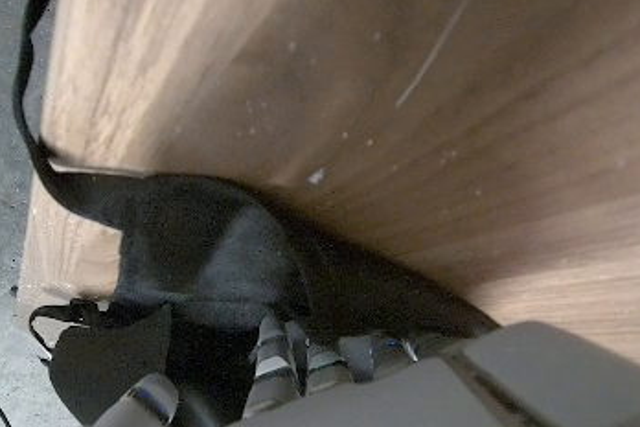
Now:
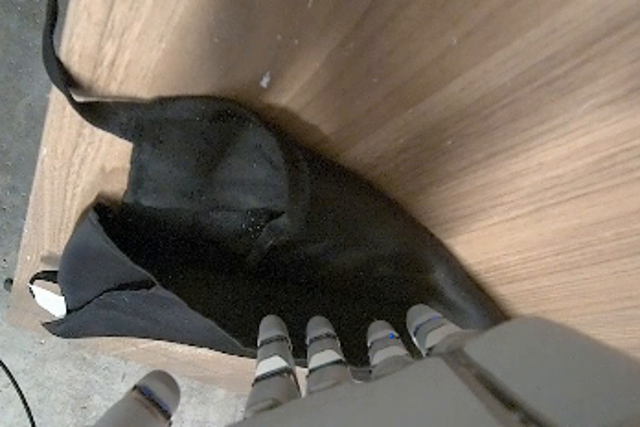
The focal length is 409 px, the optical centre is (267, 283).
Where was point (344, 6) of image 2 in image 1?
[455, 108]
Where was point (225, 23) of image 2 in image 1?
[267, 112]
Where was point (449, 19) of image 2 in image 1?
[624, 137]
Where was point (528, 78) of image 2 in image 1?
out of view
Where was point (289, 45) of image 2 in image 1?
[358, 144]
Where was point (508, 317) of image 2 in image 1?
hidden
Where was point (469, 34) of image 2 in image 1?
out of view
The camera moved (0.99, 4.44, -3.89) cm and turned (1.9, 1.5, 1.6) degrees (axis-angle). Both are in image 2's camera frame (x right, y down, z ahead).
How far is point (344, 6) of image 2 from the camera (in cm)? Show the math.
Match in image 1: (455, 108)
Lens distortion: small, but non-square pixels can throw off triangulation
Estimated depth ≈ 11.7 cm
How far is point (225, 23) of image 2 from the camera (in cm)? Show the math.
Match in image 1: (267, 112)
Lens distortion: small, but non-square pixels can throw off triangulation
Estimated depth ≈ 13.0 cm
